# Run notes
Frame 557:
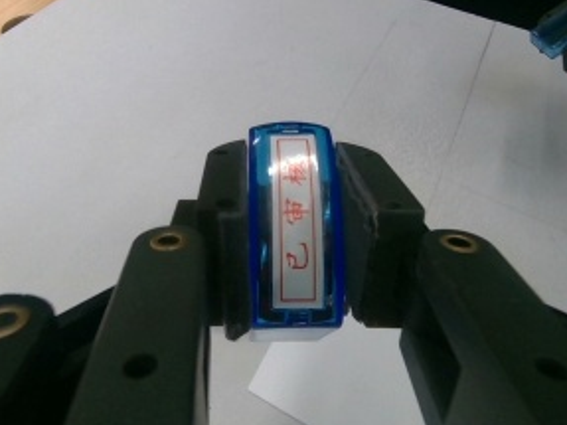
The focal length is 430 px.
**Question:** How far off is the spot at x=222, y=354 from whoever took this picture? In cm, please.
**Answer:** 23.4

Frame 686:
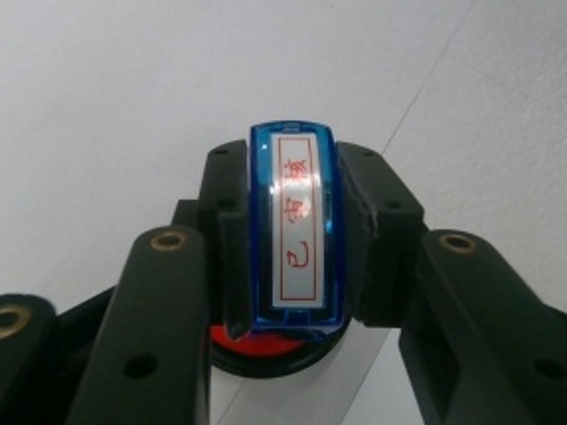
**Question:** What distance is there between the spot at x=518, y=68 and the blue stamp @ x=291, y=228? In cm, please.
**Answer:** 17.8

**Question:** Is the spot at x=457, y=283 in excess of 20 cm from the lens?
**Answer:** No.

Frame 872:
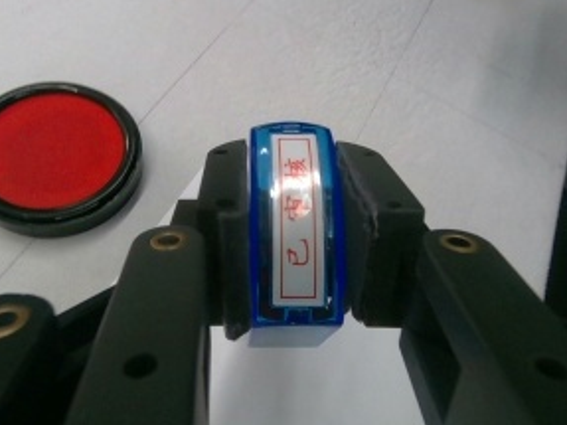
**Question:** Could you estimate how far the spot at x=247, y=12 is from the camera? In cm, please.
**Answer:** 24.5

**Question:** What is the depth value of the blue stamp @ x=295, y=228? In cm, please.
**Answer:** 10.0

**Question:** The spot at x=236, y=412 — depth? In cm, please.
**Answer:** 14.9

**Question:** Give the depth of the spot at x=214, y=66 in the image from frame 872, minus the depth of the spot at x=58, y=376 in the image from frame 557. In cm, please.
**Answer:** 15.8

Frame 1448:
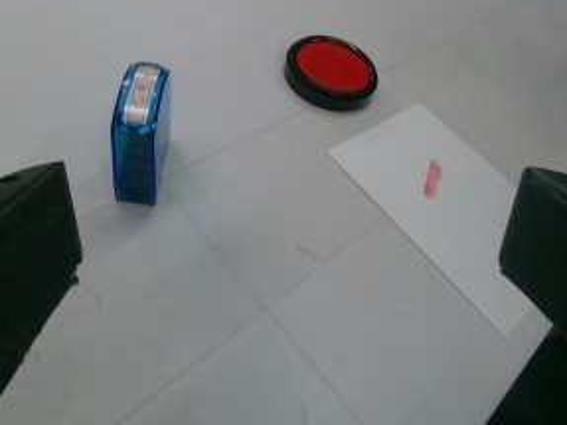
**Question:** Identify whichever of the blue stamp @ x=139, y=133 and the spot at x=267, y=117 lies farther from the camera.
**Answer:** spot at x=267, y=117

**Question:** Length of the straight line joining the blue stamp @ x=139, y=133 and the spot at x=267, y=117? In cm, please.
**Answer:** 11.7

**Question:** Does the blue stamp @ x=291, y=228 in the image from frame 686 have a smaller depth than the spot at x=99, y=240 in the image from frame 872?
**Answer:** Yes.

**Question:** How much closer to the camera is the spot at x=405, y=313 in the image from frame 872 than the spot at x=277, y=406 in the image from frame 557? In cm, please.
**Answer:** 13.0

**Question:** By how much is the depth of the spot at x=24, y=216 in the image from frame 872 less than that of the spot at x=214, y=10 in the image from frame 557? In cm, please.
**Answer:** 27.3

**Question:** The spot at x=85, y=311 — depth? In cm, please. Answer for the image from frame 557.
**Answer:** 7.5

